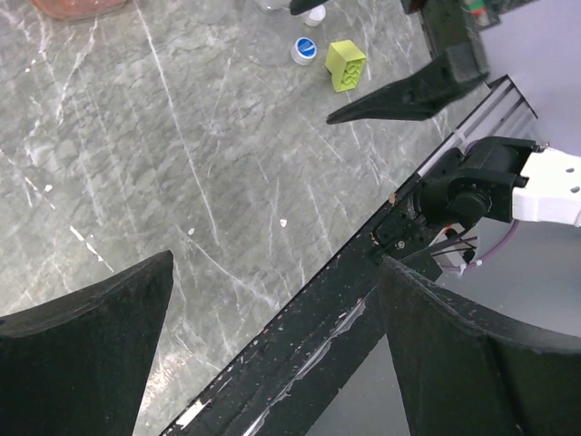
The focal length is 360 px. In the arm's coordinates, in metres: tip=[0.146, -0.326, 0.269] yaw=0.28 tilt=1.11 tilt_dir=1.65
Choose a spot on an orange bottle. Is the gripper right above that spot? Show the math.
Orange bottle: pixel (64, 13)
Going straight down, the gripper lands at: (196, 277)
Error right in the picture ≈ -0.149 m
Error up in the picture ≈ 0.260 m
Picture right, in the arm's axes = (cos(yaw), sin(yaw)) = (cos(0.28), sin(0.28)) = (0.961, 0.276)
Picture up, in the arm's axes = (-sin(yaw), cos(yaw)) = (-0.276, 0.961)
Move = error right × picture right + error up × picture up = -0.149 × (0.961, 0.276) + 0.260 × (-0.276, 0.961) = (-0.215, 0.209) m
New position = tip + move = (0.146, -0.326) + (-0.215, 0.209) = (-0.069, -0.117) m
Length of the move = √((-0.215)² + 0.209²) = 0.300 m
Lined up (within 0.02 m)? 0.300 ≥ 0.02, so no
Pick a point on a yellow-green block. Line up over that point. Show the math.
Yellow-green block: pixel (346, 59)
Going straight down, the gripper lands at: (196, 277)
Error right in the picture ≈ 0.157 m
Error up in the picture ≈ 0.266 m
Picture right, in the arm's axes = (cos(yaw), sin(yaw)) = (cos(0.28), sin(0.28)) = (0.961, 0.276)
Picture up, in the arm's axes = (-sin(yaw), cos(yaw)) = (-0.276, 0.961)
Move = error right × picture right + error up × picture up = 0.157 × (0.961, 0.276) + 0.266 × (-0.276, 0.961) = (0.077, 0.299) m
New position = tip + move = (0.146, -0.326) + (0.077, 0.299) = (0.223, -0.027) m
Length of the move = √(0.077² + 0.299²) = 0.309 m
Lined up before the move (within 0.02 m)? 0.309 ≥ 0.02, so no
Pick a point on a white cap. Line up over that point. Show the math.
White cap: pixel (303, 52)
Going straight down, the gripper lands at: (196, 277)
Error right in the picture ≈ 0.112 m
Error up in the picture ≈ 0.282 m
Picture right, in the arm's axes = (cos(yaw), sin(yaw)) = (cos(0.28), sin(0.28)) = (0.961, 0.276)
Picture up, in the arm's axes = (-sin(yaw), cos(yaw)) = (-0.276, 0.961)
Move = error right × picture right + error up × picture up = 0.112 × (0.961, 0.276) + 0.282 × (-0.276, 0.961) = (0.030, 0.302) m
New position = tip + move = (0.146, -0.326) + (0.030, 0.302) = (0.176, -0.024) m
Length of the move = √(0.030² + 0.302²) = 0.303 m
Lined up before the move (within 0.02 m)? 0.303 ≥ 0.02, so no
